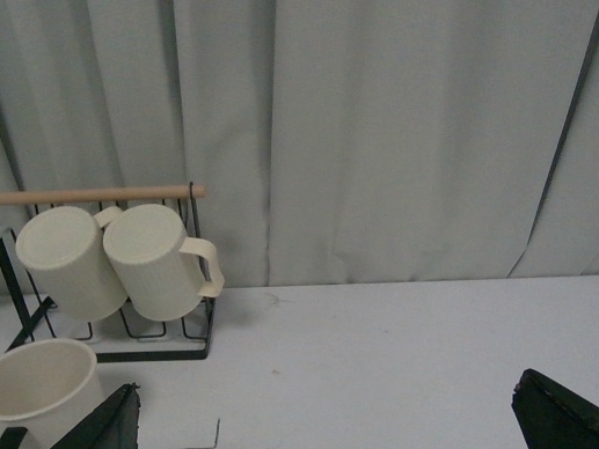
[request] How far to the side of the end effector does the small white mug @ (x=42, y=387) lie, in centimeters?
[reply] left 21.1 cm
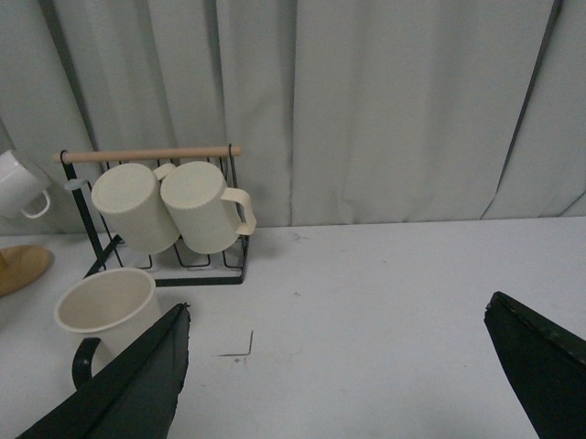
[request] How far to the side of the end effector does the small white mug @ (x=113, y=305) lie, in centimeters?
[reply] left 21.1 cm
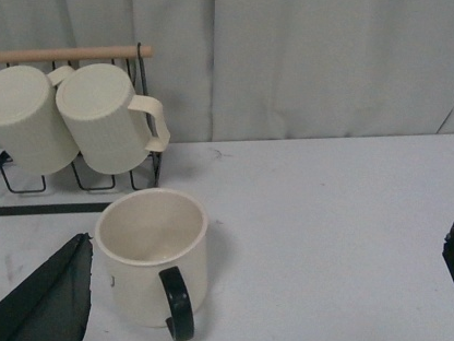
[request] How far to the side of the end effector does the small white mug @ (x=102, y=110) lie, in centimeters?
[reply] left 11.5 cm
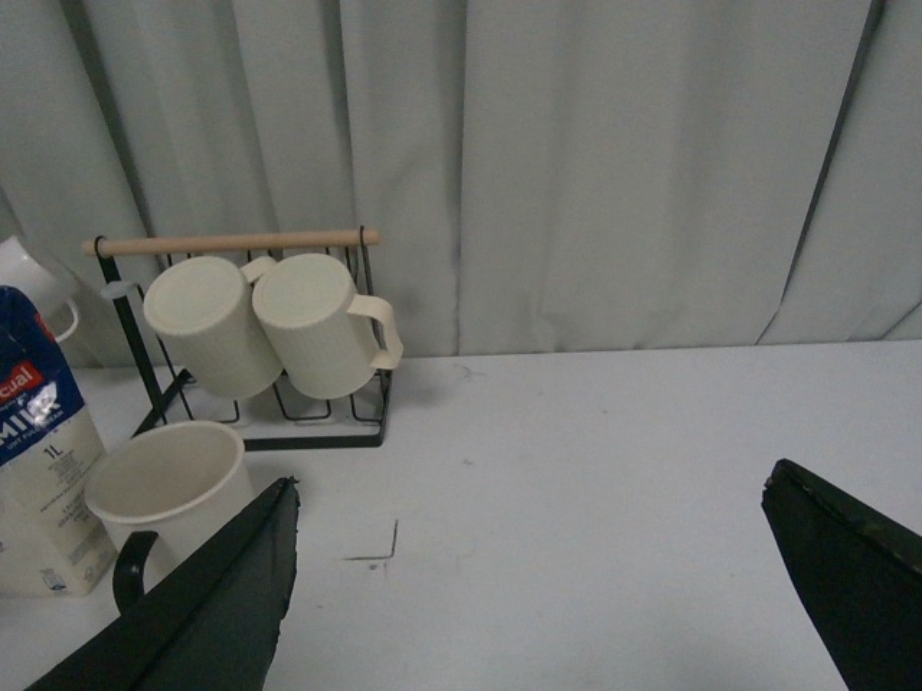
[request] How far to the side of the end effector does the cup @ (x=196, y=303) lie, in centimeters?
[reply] left 20.0 cm
